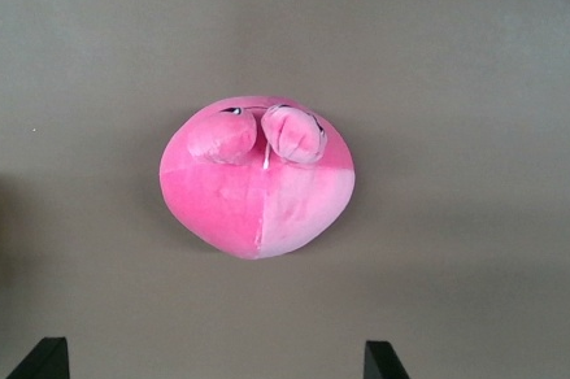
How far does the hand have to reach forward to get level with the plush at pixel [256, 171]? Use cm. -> 26.2
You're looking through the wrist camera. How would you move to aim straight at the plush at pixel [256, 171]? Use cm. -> 1.4 right, 2.9 up
